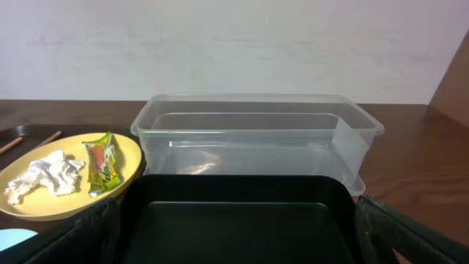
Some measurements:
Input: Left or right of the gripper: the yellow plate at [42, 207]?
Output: Hmm, left.
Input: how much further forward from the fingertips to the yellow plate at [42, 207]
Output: Roughly 0.159 metres.
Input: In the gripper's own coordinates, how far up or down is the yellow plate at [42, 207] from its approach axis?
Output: Move 0.143 metres down.
